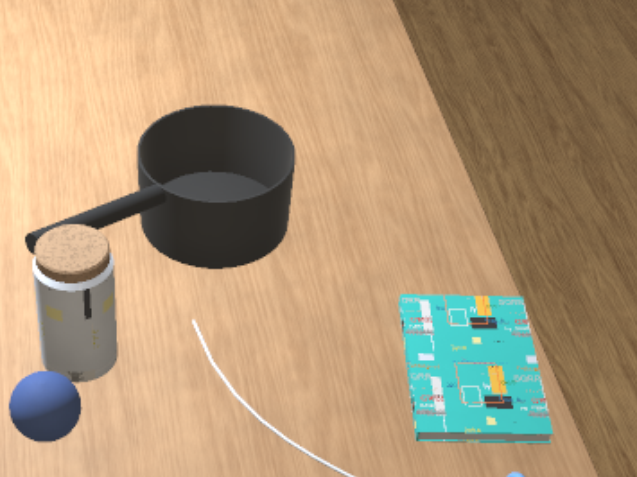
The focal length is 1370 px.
The z-distance from the camera to the book near <472, 370> is 1.36 m.
Checking the ball near <45, 406> against the spot at <153, 216>, the farther from the camera turns out to be the spot at <153, 216>.
Between the book near <472, 370> and the ball near <45, 406>, the distance is 0.42 m.
The camera's distance to the spot at <214, 185> is greater than its distance to the spot at <433, 386> by 0.22 m.
